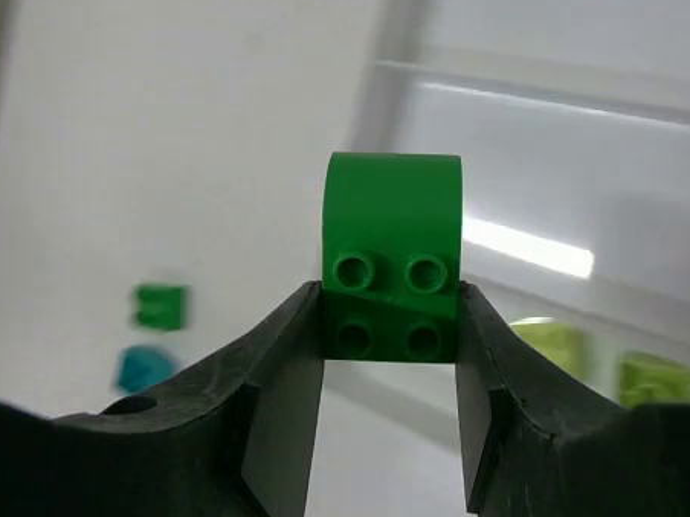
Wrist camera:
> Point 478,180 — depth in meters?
0.32m
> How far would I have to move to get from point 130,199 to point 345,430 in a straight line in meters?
0.25m
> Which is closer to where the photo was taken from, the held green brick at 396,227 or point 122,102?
the held green brick at 396,227
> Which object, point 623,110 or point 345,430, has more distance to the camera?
point 345,430
